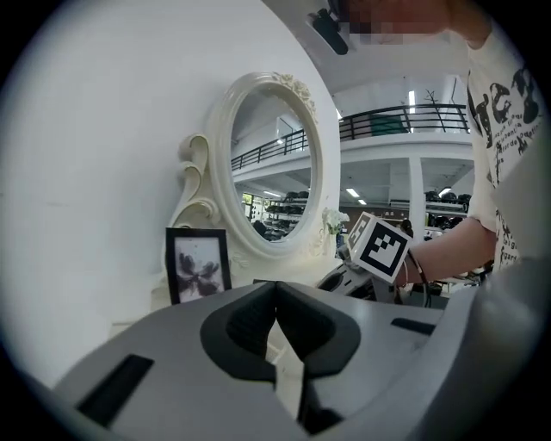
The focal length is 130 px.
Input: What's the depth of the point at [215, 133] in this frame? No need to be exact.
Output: 227mm
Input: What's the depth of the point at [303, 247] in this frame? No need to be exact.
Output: 534mm
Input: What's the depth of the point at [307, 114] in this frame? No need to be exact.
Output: 482mm
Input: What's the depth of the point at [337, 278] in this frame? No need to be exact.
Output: 201mm
